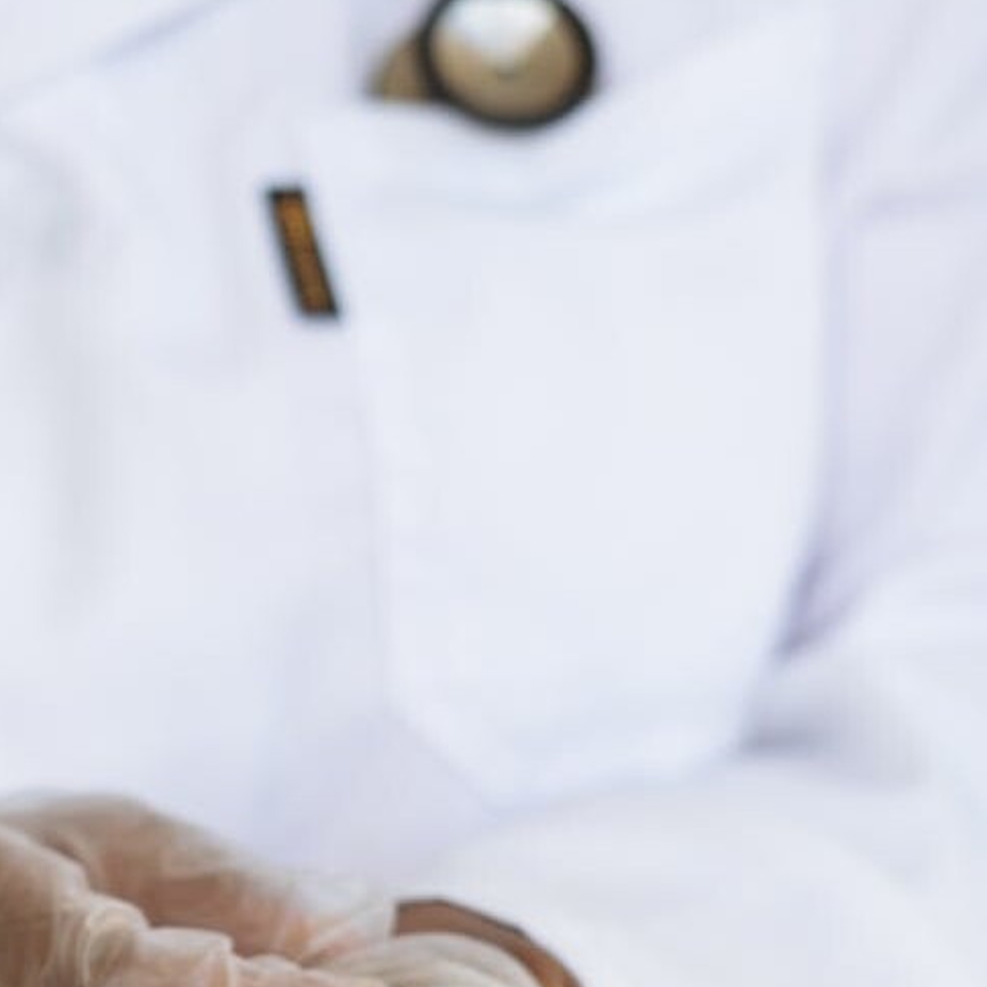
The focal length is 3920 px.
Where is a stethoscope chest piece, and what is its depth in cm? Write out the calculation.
Location: (494, 54)
Opposite edges: (378, 68), (594, 49)
Size in pixels = √((594 − 378)² + (68 − 49)²) = 217 px
Actual size ≈ 5.0 cm
Distance from the camera = focal length × actual size / size in pixels = 3920 × 5.0 / 217 = 90.3 cm
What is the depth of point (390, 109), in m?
0.896
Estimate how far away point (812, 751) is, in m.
0.878
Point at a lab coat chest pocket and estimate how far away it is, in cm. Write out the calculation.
Location: (582, 408)
Opposite edges: (553, 792), (610, 94)
Size in pixels = √((610 − 553)² + (792 − 94)²) = 700 px
Actual size ≈ 15.9 cm
Distance from the camera = focal length × actual size / size in pixels = 3920 × 15.9 / 700 = 89.0 cm
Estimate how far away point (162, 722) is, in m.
0.881
